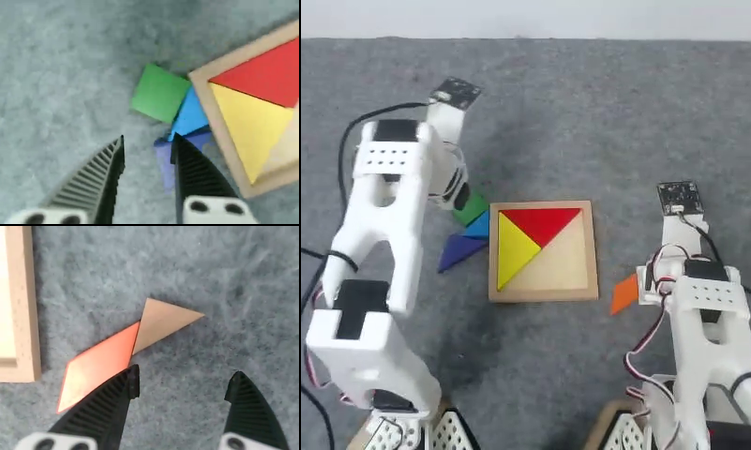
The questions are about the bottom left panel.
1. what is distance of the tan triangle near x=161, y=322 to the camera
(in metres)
About 0.121 m.
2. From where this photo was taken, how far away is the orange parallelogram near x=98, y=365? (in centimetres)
Roughly 12.4 cm.
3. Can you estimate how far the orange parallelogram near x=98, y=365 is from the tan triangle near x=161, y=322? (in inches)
That's roughly 1.8 in.
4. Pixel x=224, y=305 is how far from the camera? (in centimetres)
12.8 cm from the camera.
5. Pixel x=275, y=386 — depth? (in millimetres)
Pixel x=275, y=386 sits about 139 mm away.
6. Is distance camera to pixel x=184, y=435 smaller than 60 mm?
No.
